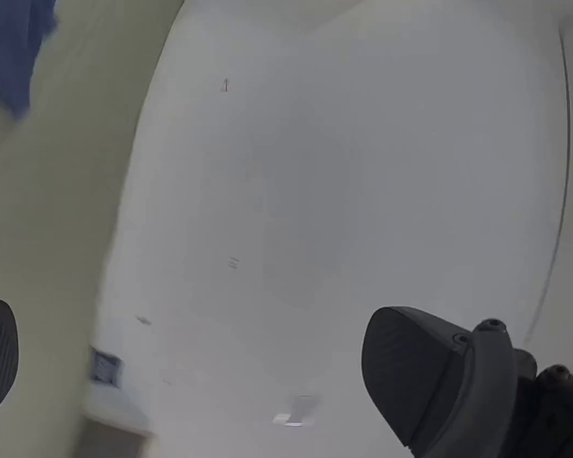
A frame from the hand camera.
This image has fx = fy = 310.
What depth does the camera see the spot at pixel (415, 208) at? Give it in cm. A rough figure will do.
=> I'd estimate 138 centimeters.
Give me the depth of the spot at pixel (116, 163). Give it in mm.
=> It's 818 millimeters away.
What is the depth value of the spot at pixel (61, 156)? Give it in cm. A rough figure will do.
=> The camera is 45 centimeters from the spot at pixel (61, 156).
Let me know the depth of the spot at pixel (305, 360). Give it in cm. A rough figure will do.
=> About 136 centimeters from the camera.
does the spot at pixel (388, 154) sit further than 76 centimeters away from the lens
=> yes
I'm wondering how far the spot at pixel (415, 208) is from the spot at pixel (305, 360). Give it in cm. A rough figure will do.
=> Roughly 82 centimeters.
